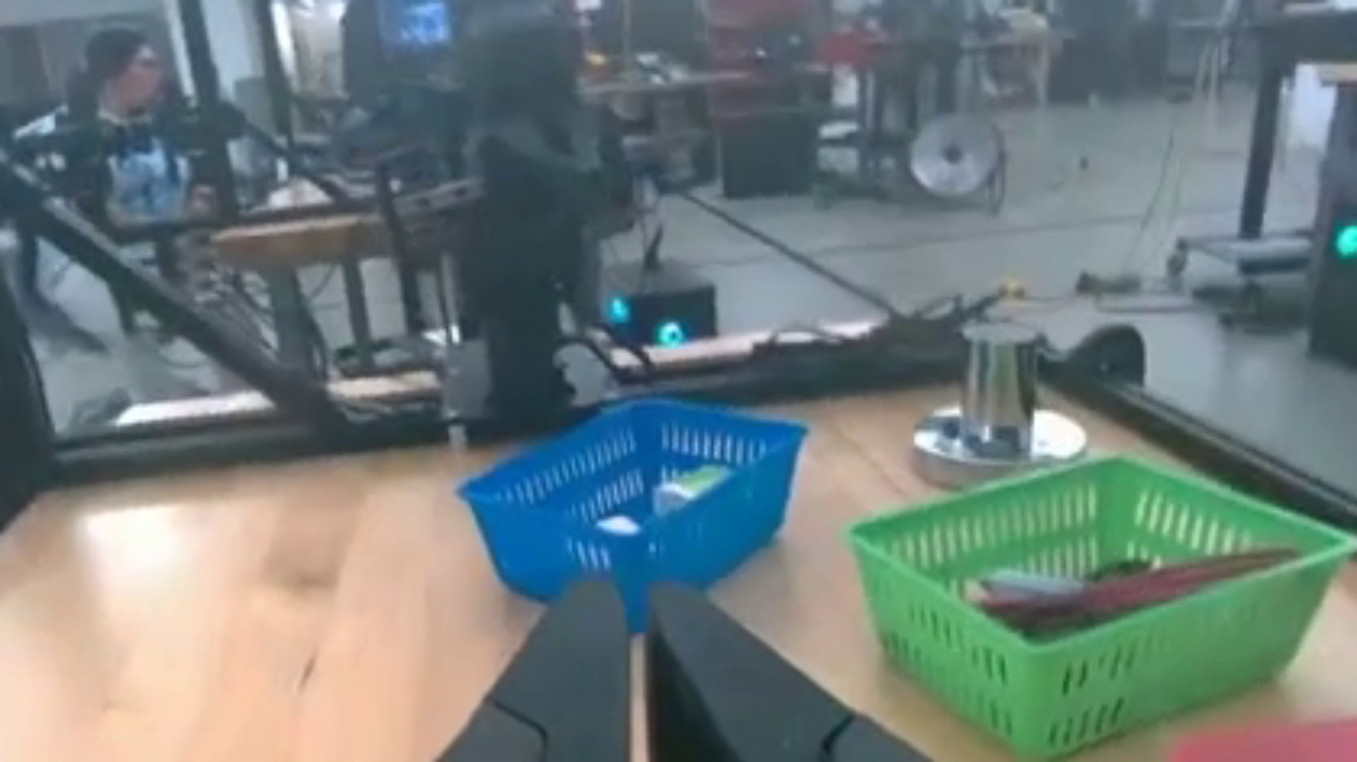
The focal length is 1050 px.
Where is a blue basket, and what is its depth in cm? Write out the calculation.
Location: (583, 479)
Endpoints: (501, 580), (801, 430)
Apparent size = √((801 − 501)² + (580 − 430)²) = 335 px
True size ≈ 17.4 cm
Depth = focal length × true size / apparent size = 1050 × 17.4 / 335 = 54.5 cm
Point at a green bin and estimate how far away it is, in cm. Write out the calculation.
Location: (1064, 692)
Endpoints: (892, 658), (1340, 532)
Apparent size = √((1340 − 892)² + (658 − 532)²) = 465 px
True size ≈ 16.7 cm
Depth = focal length × true size / apparent size = 1050 × 16.7 / 465 = 37.7 cm
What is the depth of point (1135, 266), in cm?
413.5
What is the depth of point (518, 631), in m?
0.488
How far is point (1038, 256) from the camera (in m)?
4.241
